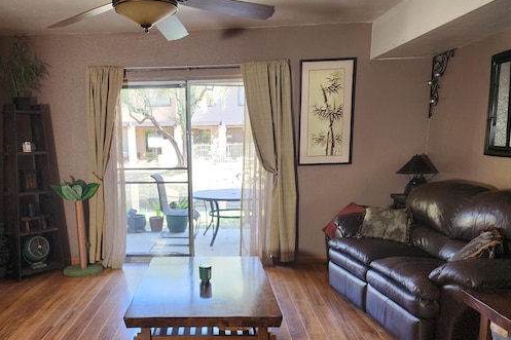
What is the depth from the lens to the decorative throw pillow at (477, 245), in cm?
279.3
